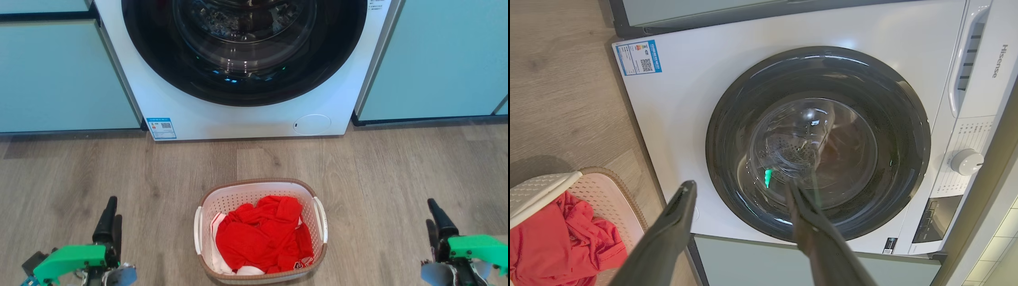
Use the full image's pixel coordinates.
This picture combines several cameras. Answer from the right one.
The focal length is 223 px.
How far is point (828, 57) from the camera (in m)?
0.391
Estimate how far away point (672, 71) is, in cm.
50.9
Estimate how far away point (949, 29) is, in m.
0.351
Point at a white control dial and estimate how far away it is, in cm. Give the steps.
Position in the image: (966, 161)
Edges: (954, 156), (979, 168)
Apparent size = √((979 − 954)² + (168 − 156)²) = 28 px
Actual size ≈ 5.4 cm
Distance = focal length × actual size ÷ apparent size = 223 × 5.4 ÷ 28 = 43.0 cm
